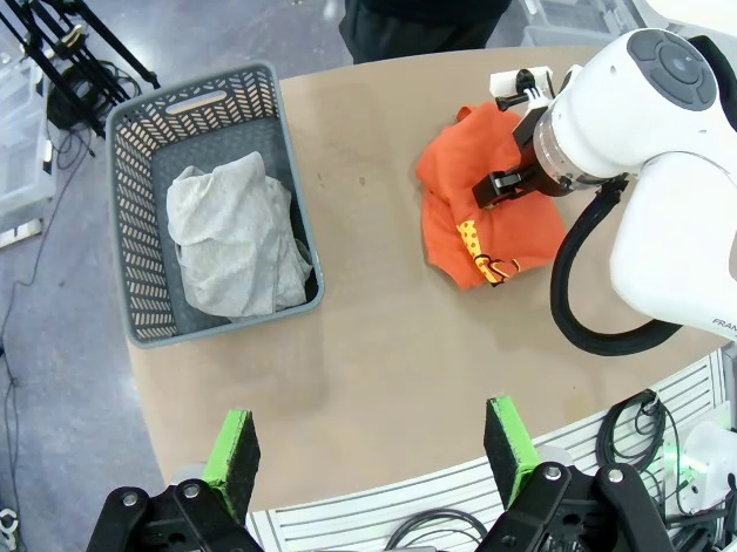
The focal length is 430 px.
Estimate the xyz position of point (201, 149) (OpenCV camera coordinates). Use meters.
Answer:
(-0.240, -0.183, 0.559)

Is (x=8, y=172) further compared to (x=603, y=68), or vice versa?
(x=8, y=172)

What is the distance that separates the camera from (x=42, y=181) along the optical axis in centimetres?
133.2

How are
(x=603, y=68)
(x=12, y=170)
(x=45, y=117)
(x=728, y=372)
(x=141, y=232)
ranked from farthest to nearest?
(x=12, y=170), (x=45, y=117), (x=728, y=372), (x=141, y=232), (x=603, y=68)

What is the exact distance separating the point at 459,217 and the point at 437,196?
1.73 inches

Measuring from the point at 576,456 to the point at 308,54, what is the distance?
1641mm

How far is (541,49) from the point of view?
619 mm

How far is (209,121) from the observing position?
1.755 feet

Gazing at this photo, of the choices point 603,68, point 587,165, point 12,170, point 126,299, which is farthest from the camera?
point 12,170

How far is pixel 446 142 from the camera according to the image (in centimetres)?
51.6

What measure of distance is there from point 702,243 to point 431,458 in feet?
1.412

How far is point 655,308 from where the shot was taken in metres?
0.243

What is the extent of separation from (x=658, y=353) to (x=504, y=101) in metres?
0.470

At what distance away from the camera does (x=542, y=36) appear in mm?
1475

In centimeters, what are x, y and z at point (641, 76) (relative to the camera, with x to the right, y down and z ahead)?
(17.3, -12.7, 20.8)

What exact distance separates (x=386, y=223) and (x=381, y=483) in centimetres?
35.0

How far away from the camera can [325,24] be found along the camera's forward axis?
1.573m

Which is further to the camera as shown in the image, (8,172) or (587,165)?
(8,172)

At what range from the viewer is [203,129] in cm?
55.3

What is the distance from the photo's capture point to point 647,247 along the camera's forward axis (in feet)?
0.782

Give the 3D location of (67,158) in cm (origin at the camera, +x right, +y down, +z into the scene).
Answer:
(-128.9, -50.5, 144.3)

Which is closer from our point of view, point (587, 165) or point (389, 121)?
point (587, 165)

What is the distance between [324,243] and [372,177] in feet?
0.370
